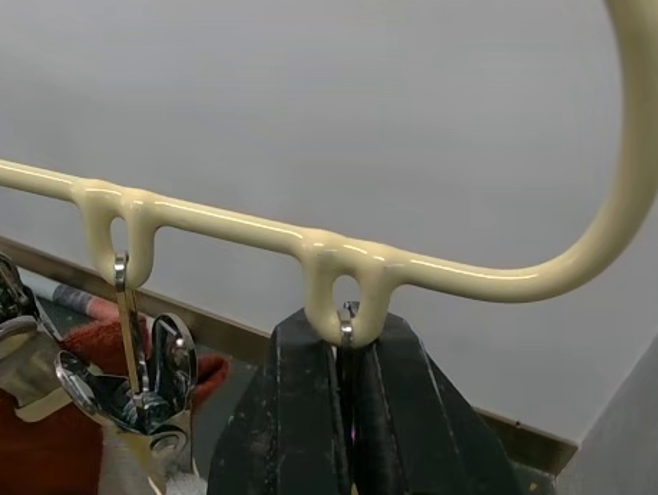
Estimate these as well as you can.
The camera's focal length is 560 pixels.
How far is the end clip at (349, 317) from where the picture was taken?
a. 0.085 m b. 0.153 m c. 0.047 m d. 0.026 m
a
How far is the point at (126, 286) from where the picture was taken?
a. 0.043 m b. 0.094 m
b
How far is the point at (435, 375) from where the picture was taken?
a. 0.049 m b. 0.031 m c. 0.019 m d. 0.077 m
d
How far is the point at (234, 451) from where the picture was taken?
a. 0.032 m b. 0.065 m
b
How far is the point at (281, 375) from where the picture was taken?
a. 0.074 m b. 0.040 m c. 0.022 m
a
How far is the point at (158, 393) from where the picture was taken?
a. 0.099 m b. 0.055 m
a
